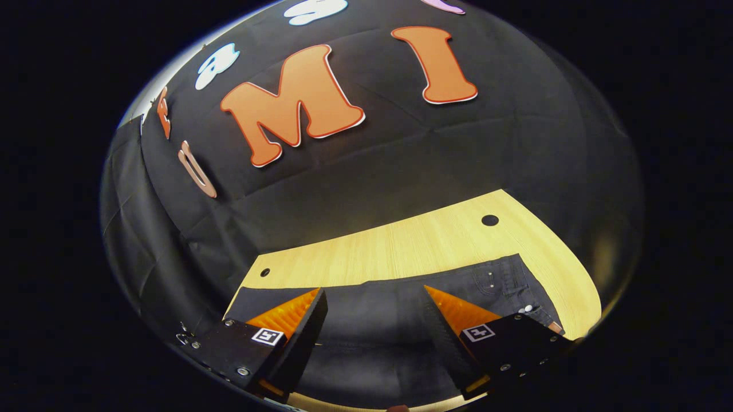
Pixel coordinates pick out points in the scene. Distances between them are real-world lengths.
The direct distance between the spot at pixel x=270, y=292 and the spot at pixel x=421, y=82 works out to 0.894 m.
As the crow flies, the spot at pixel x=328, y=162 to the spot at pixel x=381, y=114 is 0.204 m.
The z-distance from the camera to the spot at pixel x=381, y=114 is 0.389 m.
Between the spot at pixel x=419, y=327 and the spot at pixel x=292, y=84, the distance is 0.662 m.
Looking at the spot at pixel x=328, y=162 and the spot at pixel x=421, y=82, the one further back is the spot at pixel x=328, y=162.
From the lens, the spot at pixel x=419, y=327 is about 0.271 m away.
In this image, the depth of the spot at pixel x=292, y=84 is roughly 0.313 m.
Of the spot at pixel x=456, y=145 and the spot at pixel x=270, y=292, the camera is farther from the spot at pixel x=270, y=292.
